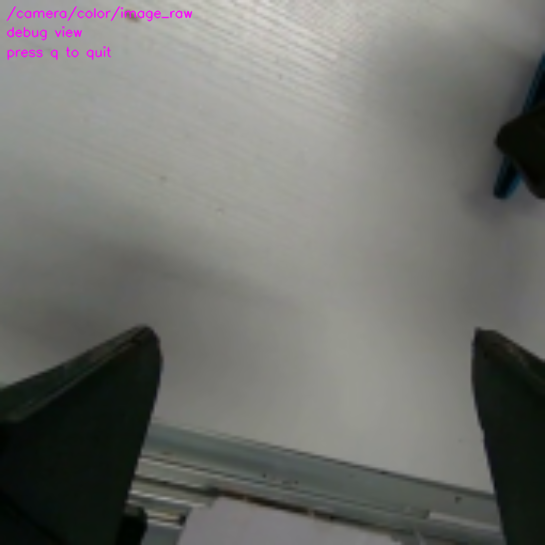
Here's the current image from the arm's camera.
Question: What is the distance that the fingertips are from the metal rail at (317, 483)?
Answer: 10.8 inches.

